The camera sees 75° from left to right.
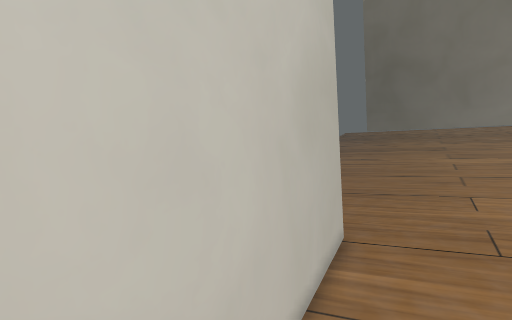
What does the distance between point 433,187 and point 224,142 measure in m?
1.068

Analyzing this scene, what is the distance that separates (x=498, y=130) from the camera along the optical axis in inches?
101.38

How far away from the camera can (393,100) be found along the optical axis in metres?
3.228

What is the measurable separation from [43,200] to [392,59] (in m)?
3.456

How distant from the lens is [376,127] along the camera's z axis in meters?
3.335

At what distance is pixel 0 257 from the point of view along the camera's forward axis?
141mm

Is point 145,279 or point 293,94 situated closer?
point 145,279

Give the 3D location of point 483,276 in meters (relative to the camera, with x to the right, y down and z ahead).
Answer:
(0.392, 0.201, 0.578)

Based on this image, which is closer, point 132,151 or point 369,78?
point 132,151

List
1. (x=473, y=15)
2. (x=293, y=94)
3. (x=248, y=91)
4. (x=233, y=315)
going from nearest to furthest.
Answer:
(x=233, y=315) → (x=248, y=91) → (x=293, y=94) → (x=473, y=15)

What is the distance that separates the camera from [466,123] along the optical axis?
300.4 cm

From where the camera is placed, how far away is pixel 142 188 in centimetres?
21.4

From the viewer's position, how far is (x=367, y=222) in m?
0.877

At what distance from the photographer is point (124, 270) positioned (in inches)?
7.90

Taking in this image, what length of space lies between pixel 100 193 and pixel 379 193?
108.0 centimetres

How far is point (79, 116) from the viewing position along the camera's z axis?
0.175m

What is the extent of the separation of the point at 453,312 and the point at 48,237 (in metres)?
0.542

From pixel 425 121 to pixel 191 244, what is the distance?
3341 mm

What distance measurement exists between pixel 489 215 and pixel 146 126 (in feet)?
3.070

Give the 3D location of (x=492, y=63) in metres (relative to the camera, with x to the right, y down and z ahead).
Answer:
(2.008, -0.820, 2.850)

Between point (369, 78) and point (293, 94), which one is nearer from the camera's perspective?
point (293, 94)

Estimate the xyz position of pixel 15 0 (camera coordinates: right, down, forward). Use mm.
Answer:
(-106, -70, 147)

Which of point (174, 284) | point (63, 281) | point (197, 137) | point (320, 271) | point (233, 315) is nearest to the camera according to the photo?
point (63, 281)
